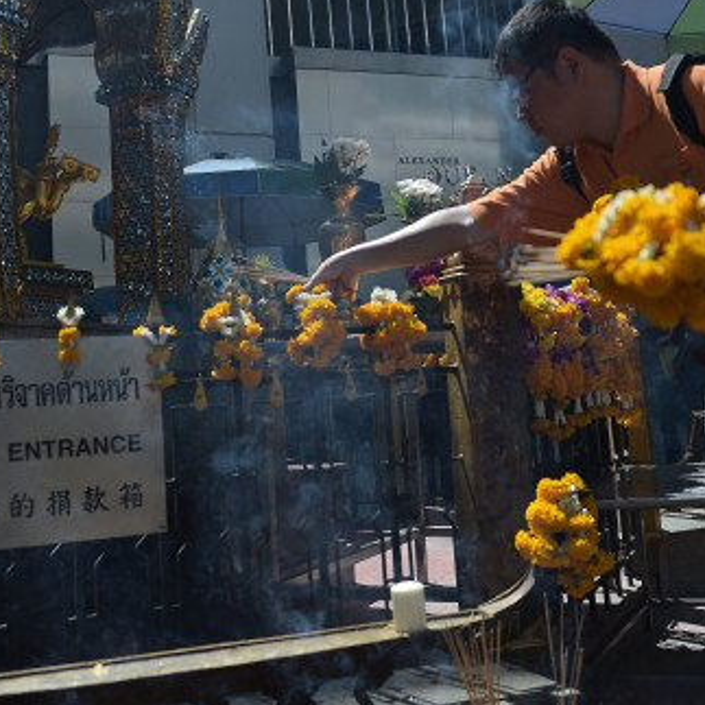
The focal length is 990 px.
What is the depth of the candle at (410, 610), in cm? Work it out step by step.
Endpoints: (408, 580), (408, 634)
Physical size ≈ 18.7 cm
Size in the image = 634 − 580 = 54 px
Depth = focal length × physical size ÷ size in the image = 990 × 18.7 ÷ 54 = 342.8 cm
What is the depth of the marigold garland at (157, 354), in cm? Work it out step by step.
Endpoints: (141, 325), (164, 390)
Physical size ≈ 30.4 cm
Size in the image = √((164 − 141)² + (390 − 325)²) = 69 px
Depth = focal length × physical size ÷ size in the image = 990 × 30.4 ÷ 69 = 436.2 cm
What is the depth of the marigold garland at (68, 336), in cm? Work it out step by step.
Endpoints: (70, 304), (70, 368)
Physical size ≈ 27.1 cm
Size in the image = 368 − 304 = 64 px
Depth = focal length × physical size ÷ size in the image = 990 × 27.1 ÷ 64 = 419.2 cm
